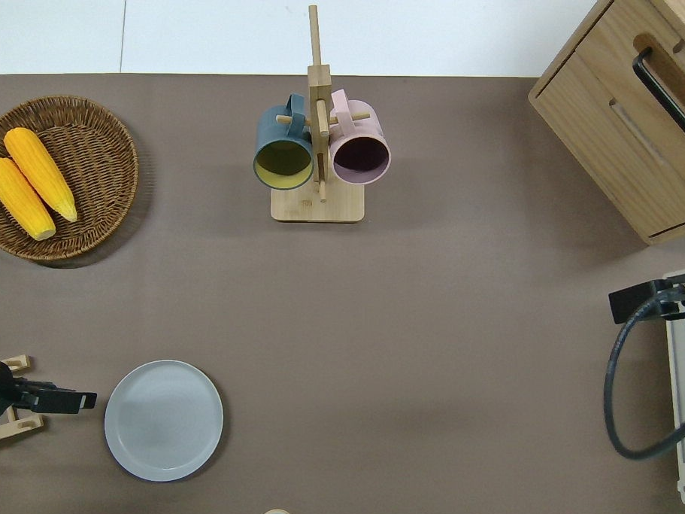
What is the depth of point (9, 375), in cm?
62.9
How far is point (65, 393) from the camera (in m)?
0.653
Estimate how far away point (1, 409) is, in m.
0.618
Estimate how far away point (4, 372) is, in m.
0.627
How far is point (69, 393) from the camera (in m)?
0.658
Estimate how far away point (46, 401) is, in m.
0.633
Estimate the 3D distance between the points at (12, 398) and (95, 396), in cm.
11.4
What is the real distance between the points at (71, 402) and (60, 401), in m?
0.021
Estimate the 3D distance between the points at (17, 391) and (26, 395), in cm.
1.2
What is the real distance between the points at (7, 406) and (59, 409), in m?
0.056
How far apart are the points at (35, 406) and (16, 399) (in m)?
0.028
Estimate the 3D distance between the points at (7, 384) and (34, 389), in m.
0.036
